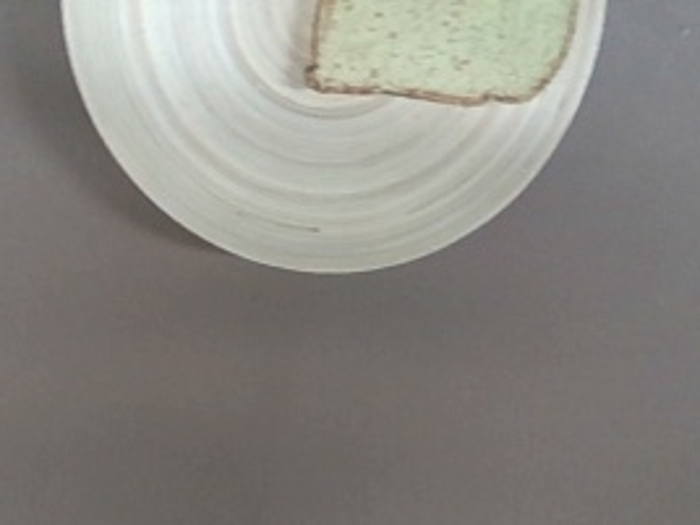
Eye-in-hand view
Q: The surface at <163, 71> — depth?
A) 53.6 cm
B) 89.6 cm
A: A
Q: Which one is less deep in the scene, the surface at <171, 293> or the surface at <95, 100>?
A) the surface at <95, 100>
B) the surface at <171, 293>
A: A
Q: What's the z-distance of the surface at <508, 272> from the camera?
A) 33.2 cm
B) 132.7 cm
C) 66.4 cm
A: C
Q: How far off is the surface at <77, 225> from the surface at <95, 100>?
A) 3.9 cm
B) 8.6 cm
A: B
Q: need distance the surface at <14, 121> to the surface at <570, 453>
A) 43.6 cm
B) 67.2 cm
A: A
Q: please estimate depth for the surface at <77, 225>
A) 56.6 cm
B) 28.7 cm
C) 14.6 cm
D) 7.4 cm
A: A
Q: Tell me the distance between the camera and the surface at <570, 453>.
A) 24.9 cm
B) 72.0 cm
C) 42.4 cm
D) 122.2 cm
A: B
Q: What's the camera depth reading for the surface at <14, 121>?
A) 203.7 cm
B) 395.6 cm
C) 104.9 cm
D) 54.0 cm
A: D
